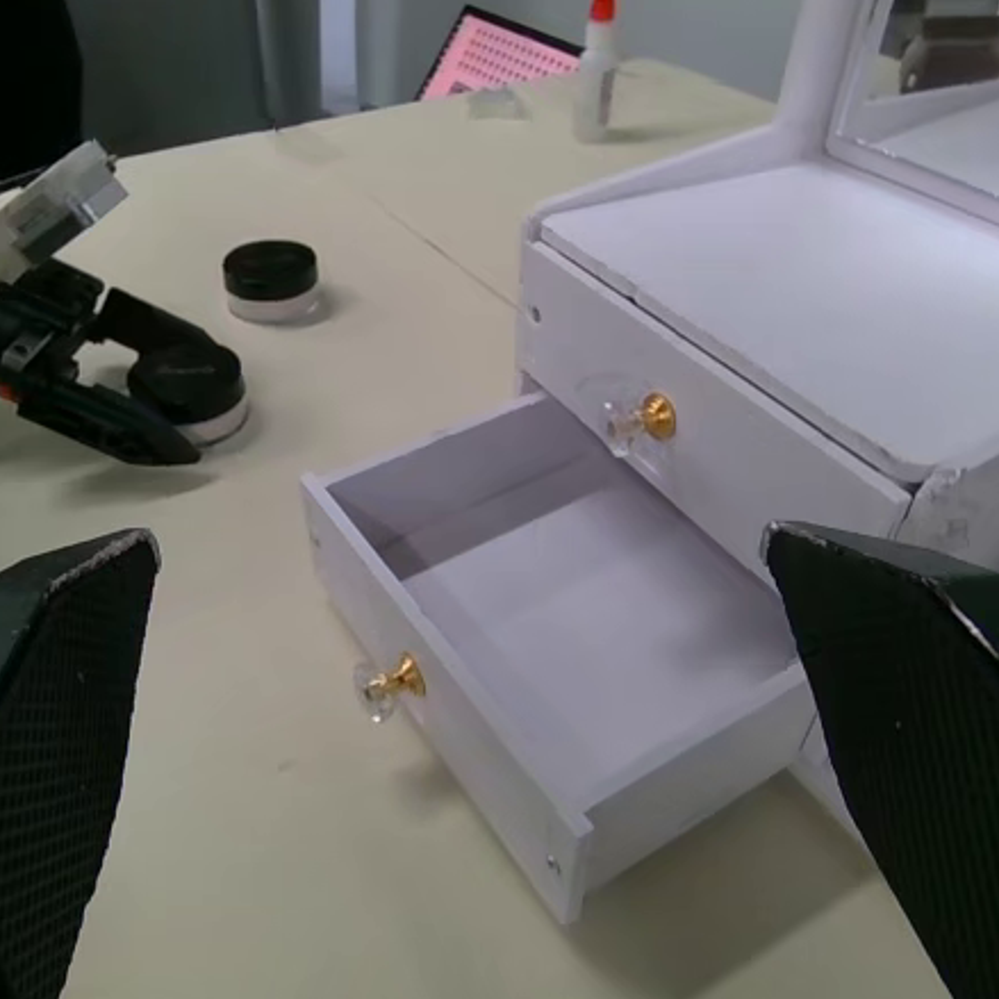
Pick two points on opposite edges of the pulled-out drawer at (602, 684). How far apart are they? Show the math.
Physical size ≈ 14.7 cm
Edge pixels: (401, 453), (713, 812)
Apparent size = √((713 − 401)² + (812 − 453)²) = 476 px
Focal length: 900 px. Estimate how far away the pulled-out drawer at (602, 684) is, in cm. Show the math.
Depth = focal length × physical size ÷ apparent size = 900 × 14.7 ÷ 476 = 27.8 cm
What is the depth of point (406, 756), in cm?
28.6
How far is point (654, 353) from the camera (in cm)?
26.0
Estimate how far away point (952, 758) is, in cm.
7.2
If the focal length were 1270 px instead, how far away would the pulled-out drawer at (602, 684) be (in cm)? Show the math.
Depth = focal length × physical size ÷ apparent size = 1270 × 14.7 ÷ 476 = 39.2 cm
